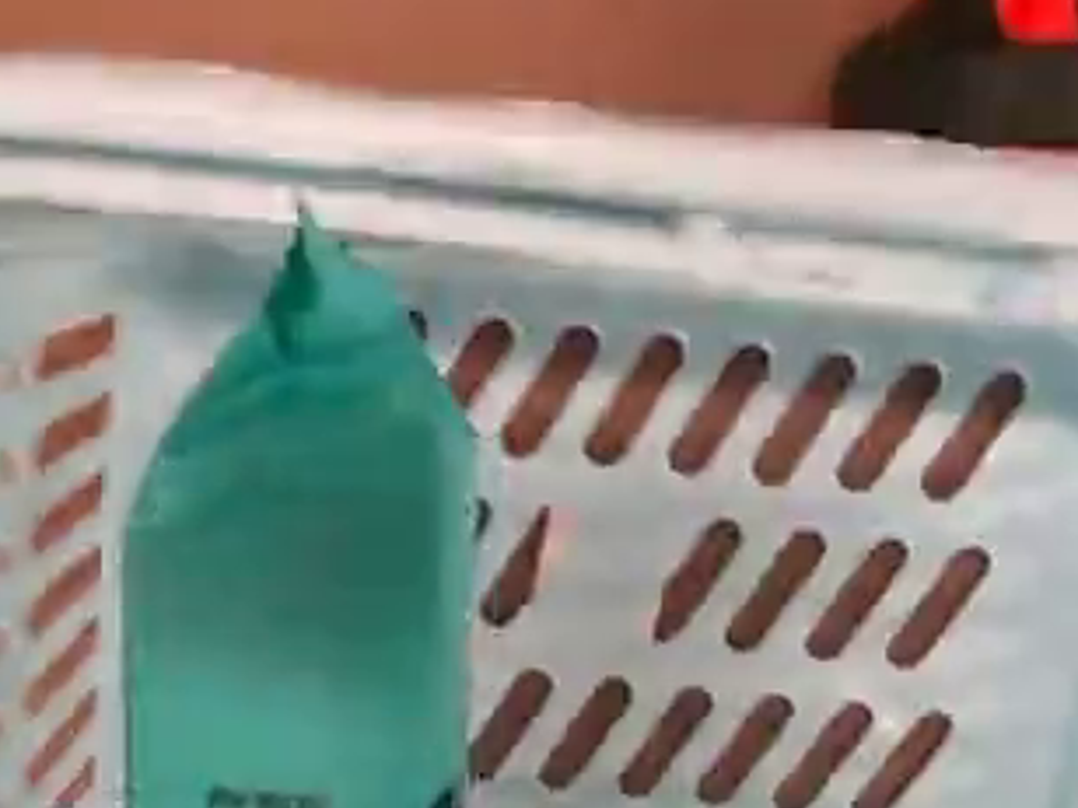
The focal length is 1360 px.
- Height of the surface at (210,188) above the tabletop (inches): 7
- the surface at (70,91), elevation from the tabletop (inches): 7
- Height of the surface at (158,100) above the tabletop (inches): 7
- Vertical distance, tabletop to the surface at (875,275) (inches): 7
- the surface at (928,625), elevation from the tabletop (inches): 0
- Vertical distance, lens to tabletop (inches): 14
